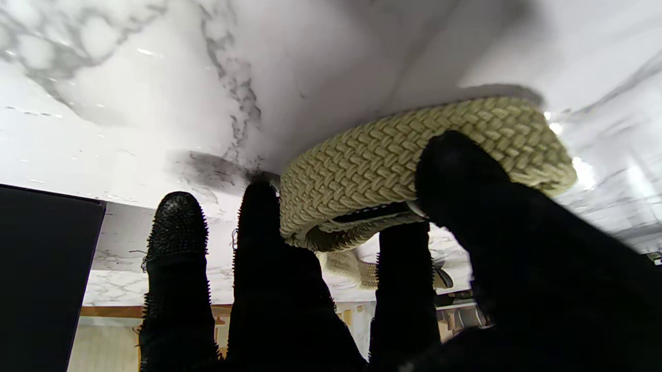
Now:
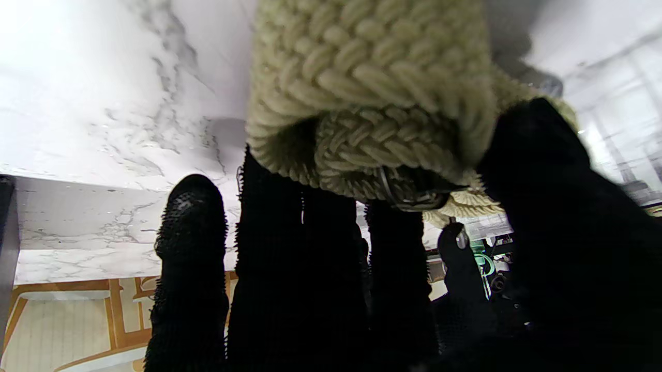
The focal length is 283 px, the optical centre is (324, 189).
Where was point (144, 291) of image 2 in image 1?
hidden
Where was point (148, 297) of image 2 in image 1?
hidden
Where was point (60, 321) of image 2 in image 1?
[96, 346]
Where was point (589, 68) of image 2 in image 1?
[577, 114]
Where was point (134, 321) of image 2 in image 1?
hidden
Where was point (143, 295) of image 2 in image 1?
hidden
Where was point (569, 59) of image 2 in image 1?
[556, 108]
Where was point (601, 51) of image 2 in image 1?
[583, 101]
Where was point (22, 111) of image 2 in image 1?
[132, 152]
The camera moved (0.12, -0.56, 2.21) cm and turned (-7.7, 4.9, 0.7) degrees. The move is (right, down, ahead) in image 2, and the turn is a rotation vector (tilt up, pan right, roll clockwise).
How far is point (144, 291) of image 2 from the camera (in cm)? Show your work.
Match in image 1: hidden, so can't triangulate
Estimated depth: about 57.5 cm
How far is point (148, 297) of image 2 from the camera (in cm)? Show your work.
Match in image 1: hidden, so can't triangulate
Estimated depth: about 57.6 cm
